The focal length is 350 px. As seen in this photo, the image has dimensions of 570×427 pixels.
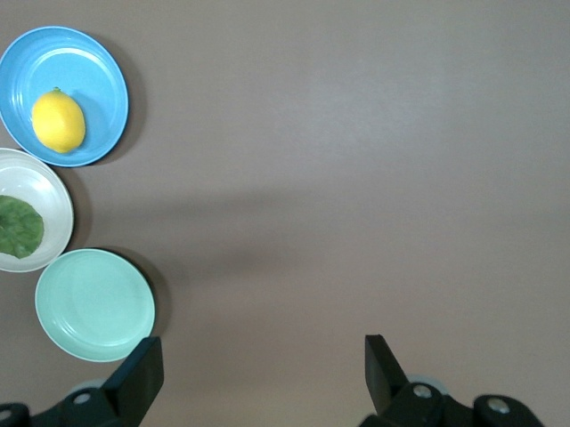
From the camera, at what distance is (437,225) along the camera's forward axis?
0.541 metres

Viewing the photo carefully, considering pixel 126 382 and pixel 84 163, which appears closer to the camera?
pixel 126 382

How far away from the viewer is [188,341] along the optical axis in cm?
59.3

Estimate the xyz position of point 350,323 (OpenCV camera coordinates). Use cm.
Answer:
(10.6, 18.2, 57.6)

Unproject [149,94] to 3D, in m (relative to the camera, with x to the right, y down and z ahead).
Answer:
(-0.210, -0.183, 0.522)

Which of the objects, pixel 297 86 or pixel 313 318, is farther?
pixel 313 318

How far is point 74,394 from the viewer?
0.340 ft

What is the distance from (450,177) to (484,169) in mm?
52

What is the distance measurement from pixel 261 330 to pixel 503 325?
1.323ft

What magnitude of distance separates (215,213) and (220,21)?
28.6 cm

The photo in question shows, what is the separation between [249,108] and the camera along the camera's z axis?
521mm

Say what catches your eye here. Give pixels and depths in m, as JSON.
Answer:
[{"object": "lemon", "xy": [58, 123], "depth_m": 0.472}]

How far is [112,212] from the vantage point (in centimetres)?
55.7

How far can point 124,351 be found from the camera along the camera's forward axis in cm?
58.2

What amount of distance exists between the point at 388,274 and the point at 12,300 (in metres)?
0.640

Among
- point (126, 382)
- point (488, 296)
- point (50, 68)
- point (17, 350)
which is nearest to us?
point (126, 382)

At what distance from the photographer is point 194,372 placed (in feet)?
1.979

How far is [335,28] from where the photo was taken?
1.626 feet
